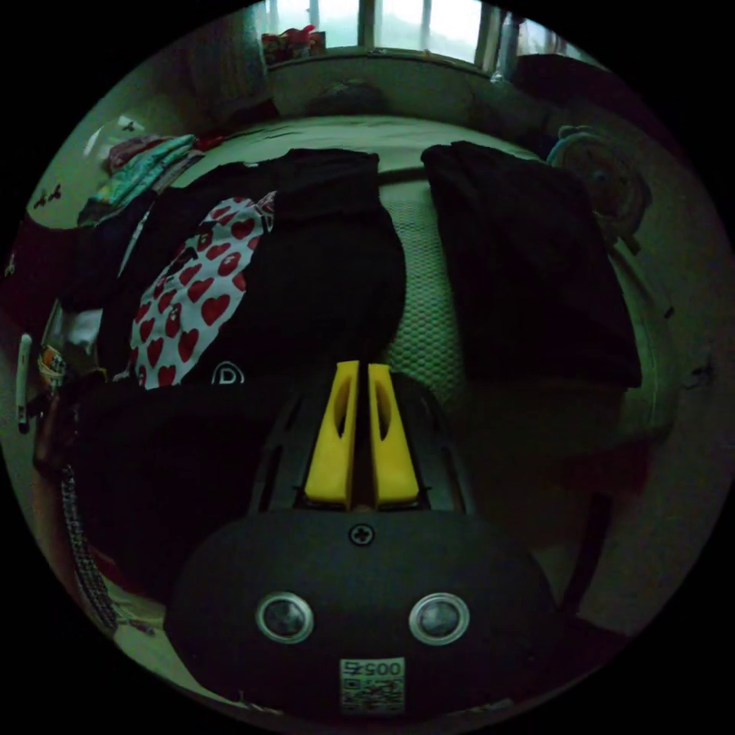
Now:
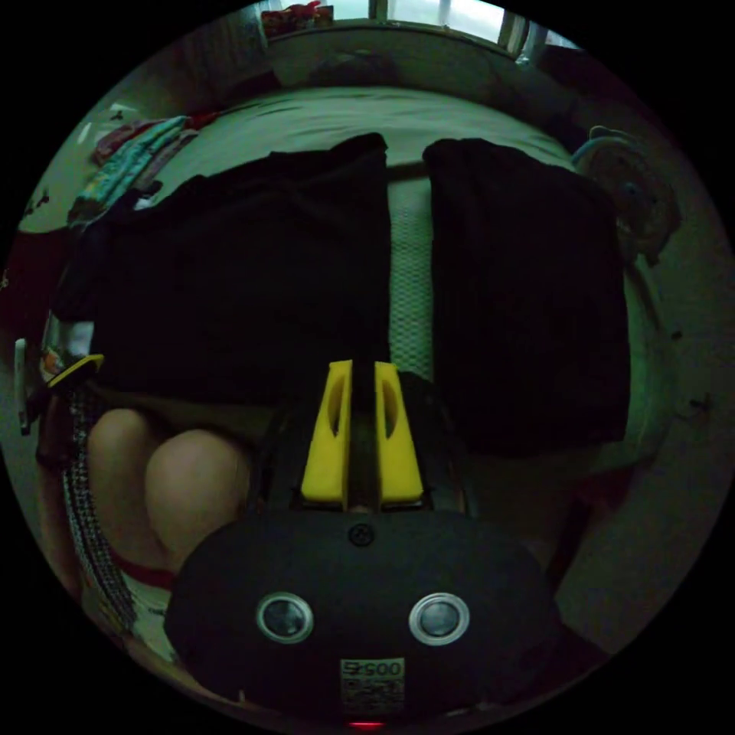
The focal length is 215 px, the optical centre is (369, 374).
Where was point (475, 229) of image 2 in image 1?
[473, 197]
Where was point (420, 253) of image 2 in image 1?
[427, 231]
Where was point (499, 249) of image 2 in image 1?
[495, 206]
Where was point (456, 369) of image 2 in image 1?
[479, 297]
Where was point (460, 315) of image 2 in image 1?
[473, 256]
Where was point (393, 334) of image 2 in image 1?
[413, 289]
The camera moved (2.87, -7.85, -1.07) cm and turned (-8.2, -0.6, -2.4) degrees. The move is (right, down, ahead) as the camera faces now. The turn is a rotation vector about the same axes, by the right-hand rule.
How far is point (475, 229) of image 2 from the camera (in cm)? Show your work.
Same point in image 1: (473, 197)
Lens distortion: too large to triangulate
Depth ≈ 14.7 cm
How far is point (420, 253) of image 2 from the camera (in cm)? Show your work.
Same point in image 1: (427, 231)
Lens distortion: too large to triangulate
Depth ≈ 22.4 cm
